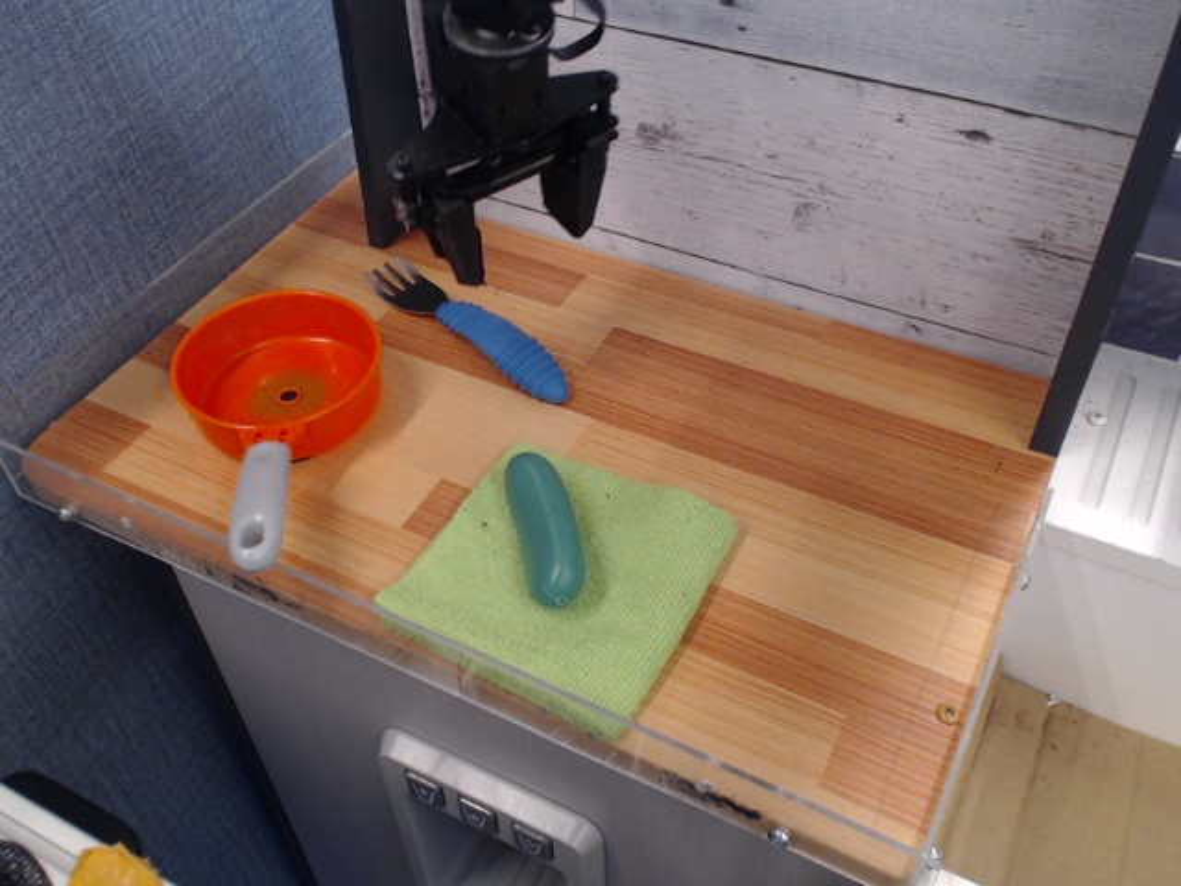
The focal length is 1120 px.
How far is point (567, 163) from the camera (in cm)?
46.7
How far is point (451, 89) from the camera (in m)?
0.430
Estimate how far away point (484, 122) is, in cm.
41.8
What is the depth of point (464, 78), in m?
0.415
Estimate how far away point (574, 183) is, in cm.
47.0
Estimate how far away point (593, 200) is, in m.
0.478
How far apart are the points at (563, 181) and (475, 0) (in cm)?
10.6
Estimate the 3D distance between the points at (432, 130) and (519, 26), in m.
0.064
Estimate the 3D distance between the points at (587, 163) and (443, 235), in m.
0.068
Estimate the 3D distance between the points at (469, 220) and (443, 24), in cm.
7.5
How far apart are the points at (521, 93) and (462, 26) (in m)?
0.033
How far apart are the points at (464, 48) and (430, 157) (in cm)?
4.7
